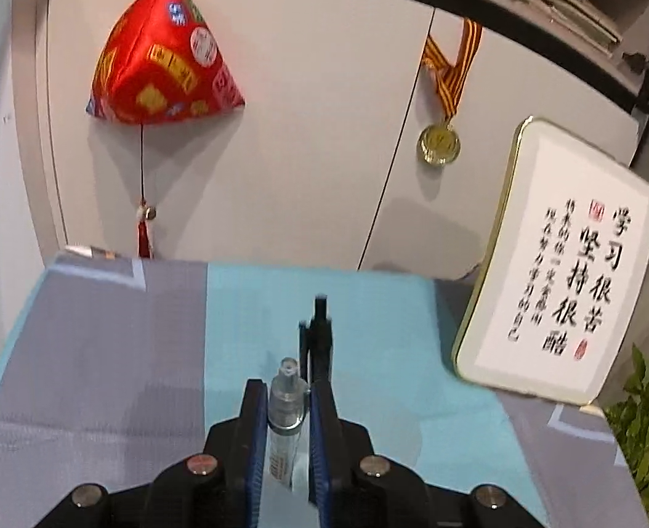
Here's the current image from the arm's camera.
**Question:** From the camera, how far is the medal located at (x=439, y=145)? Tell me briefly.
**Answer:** 53.0 centimeters or so.

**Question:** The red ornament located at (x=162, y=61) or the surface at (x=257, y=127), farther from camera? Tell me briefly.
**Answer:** The surface at (x=257, y=127).

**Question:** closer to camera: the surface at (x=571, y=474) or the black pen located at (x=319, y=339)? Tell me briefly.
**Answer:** The black pen located at (x=319, y=339).

